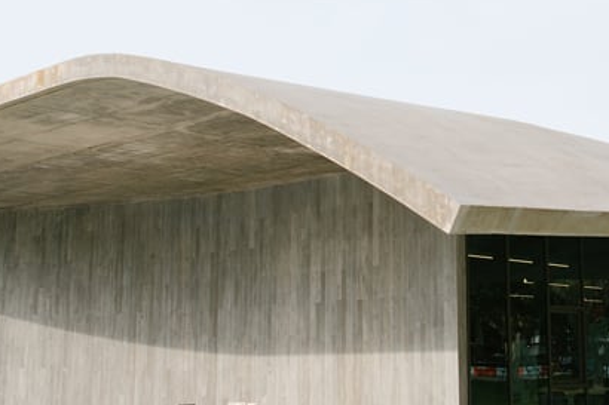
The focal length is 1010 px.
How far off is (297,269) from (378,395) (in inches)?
105

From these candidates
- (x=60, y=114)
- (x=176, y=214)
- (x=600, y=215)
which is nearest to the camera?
(x=600, y=215)

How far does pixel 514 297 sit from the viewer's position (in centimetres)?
1538

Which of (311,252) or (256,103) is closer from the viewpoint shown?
(256,103)

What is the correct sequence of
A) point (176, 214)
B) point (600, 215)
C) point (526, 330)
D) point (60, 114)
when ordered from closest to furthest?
point (600, 215) < point (60, 114) < point (526, 330) < point (176, 214)

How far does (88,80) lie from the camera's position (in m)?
11.5

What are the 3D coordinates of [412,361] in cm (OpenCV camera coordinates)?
(164, 240, 1543)

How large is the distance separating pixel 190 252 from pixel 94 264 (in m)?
2.28

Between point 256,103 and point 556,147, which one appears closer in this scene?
point 256,103

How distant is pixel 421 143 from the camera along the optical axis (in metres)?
10.9

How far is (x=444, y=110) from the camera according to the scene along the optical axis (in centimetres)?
1525

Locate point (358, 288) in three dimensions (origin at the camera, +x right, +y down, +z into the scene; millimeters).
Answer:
(877, 1372, 16342)

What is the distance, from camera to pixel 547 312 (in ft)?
51.6

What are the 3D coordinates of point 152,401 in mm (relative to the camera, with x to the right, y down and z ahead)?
(-2724, 3606, 19269)

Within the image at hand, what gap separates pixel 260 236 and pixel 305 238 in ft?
3.44

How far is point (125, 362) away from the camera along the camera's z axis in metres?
19.7

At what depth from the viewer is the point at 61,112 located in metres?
13.0

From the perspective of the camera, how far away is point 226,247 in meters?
18.5

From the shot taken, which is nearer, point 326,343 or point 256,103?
point 256,103

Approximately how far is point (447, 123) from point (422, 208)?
4.29 metres

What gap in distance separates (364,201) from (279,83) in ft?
13.3

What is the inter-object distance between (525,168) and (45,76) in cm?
552

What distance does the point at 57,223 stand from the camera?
67.8ft
